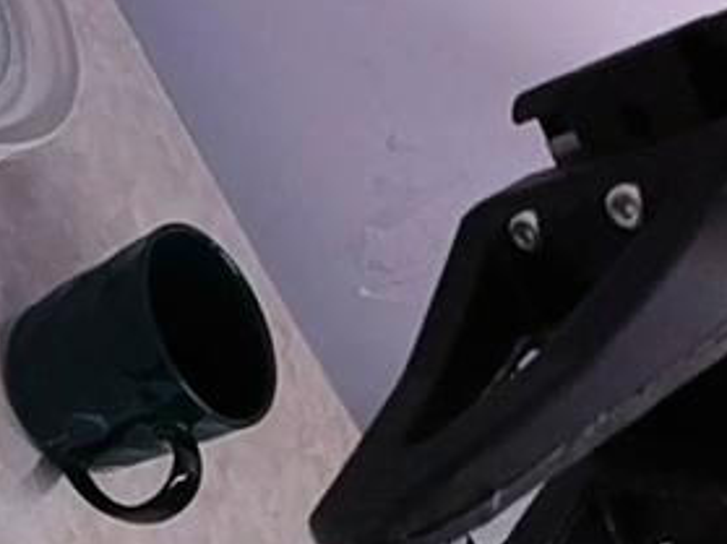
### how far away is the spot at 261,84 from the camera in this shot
68.0 cm

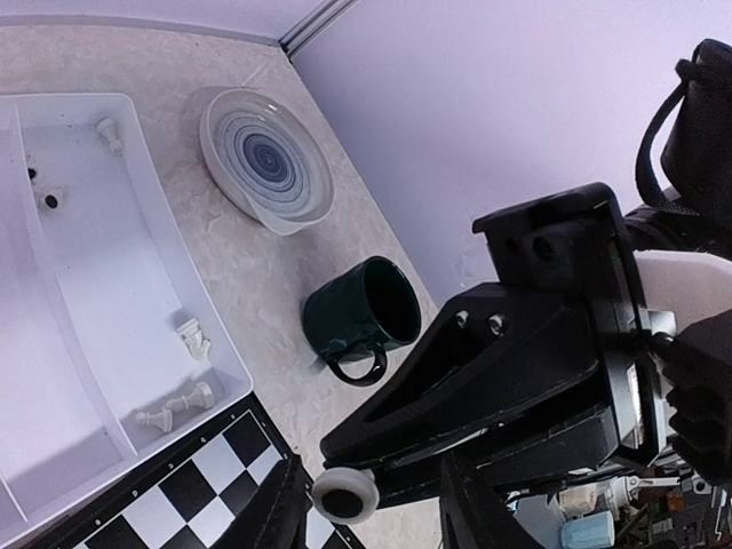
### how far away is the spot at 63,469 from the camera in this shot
17.2 cm

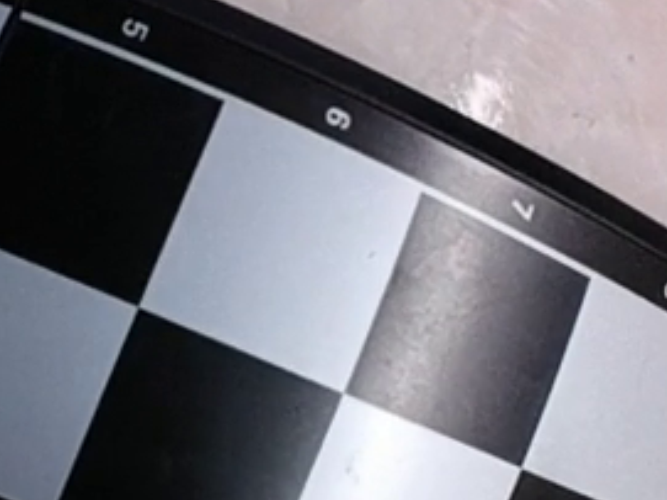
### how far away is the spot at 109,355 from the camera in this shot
11.4 cm

